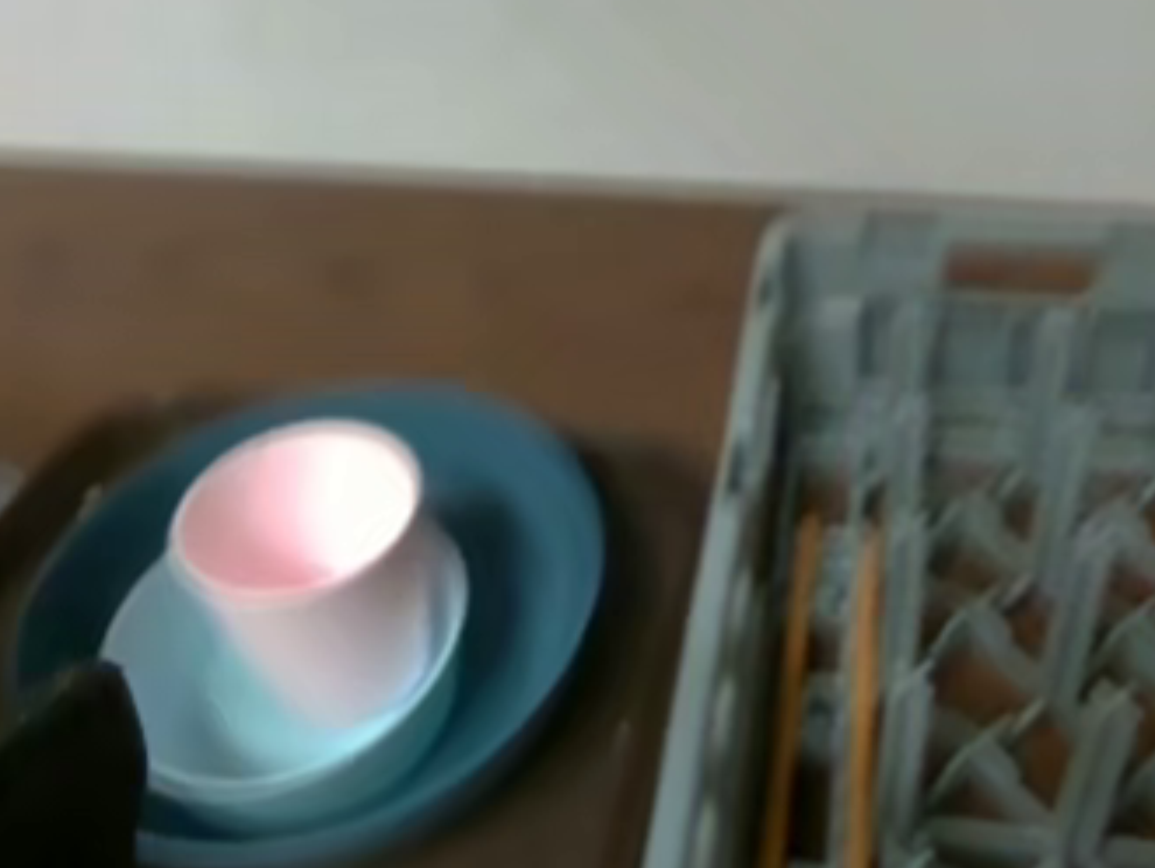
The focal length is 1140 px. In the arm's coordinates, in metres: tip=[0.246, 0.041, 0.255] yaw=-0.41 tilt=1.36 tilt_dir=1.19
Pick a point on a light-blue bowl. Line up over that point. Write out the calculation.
Light-blue bowl: pixel (204, 694)
Where the gripper would land: below the picture
Error right in the picture ≈ -0.192 m
Error up in the picture ≈ 0.189 m
Picture right, in the arm's axes = (cos(yaw), sin(yaw)) = (cos(-0.41), sin(-0.41)) = (0.917, -0.399)
Picture up, in the arm's axes = (-sin(yaw), cos(yaw)) = (0.399, 0.917)
Move = error right * picture right + error up * picture up = -0.192 * (0.917, -0.399) + 0.189 * (0.399, 0.917) = (-0.101, 0.250) m
Target = tip + move = (0.246, 0.041) + (-0.101, 0.250) = (0.145, 0.291) m
Length of the move = sqrt((-0.101)^2 + 0.250^2) = 0.270 m
Already lined up (within 0.02 m)? 0.270 >= 0.02, so no
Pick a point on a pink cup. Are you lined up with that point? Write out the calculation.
Pink cup: pixel (306, 547)
Where the gripper would land: below the picture
Error right in the picture ≈ -0.148 m
Error up in the picture ≈ 0.214 m
Picture right, in the arm's axes = (cos(yaw), sin(yaw)) = (cos(-0.41), sin(-0.41)) = (0.917, -0.399)
Picture up, in the arm's axes = (-sin(yaw), cos(yaw)) = (0.399, 0.917)
Move = error right * picture right + error up * picture up = -0.148 * (0.917, -0.399) + 0.214 * (0.399, 0.917) = (-0.050, 0.255) m
Target = tip + move = (0.246, 0.041) + (-0.050, 0.255) = (0.196, 0.296) m
Length of the move = sqrt((-0.050)^2 + 0.255^2) = 0.260 m
Lined up (within 0.02 m)? 0.260 >= 0.02, so no
